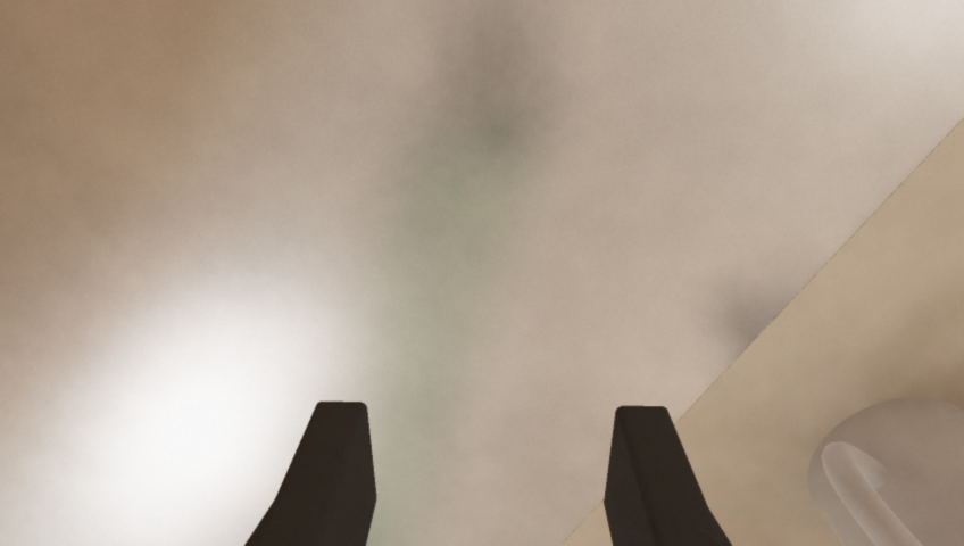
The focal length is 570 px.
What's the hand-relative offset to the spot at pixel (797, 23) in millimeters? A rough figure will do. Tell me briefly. Approximately 95 millimetres right, 52 millimetres up and 135 millimetres forward.
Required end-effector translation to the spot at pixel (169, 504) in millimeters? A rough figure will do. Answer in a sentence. The spot at pixel (169, 504) is 149 millimetres left, 153 millimetres down and 127 millimetres forward.
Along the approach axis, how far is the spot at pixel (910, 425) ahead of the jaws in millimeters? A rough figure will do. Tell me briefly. 112 millimetres or so.
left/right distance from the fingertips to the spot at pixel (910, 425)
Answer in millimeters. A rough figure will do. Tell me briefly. From here, 160 millimetres right.
